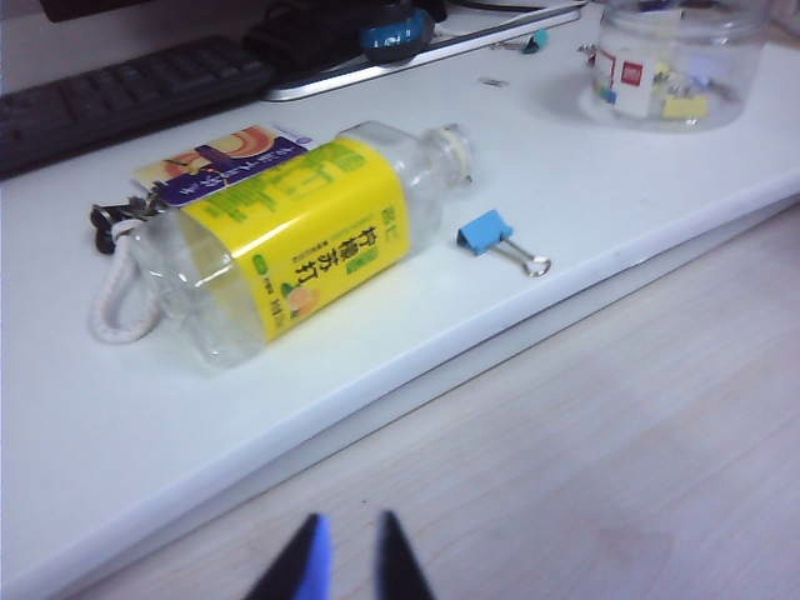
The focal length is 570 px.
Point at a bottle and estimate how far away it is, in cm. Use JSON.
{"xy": [240, 263], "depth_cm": 21.4}
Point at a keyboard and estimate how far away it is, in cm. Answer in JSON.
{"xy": [56, 119], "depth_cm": 41.1}
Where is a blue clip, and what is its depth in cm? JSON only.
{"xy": [481, 234], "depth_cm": 28.5}
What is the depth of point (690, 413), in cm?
27.1
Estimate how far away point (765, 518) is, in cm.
23.0
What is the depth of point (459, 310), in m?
0.254
